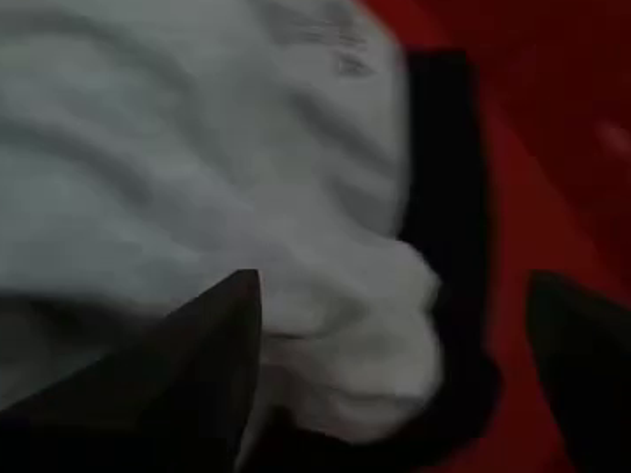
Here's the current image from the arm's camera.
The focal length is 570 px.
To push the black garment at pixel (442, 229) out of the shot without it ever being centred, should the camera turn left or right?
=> Left
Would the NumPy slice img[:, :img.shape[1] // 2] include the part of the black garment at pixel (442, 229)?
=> No
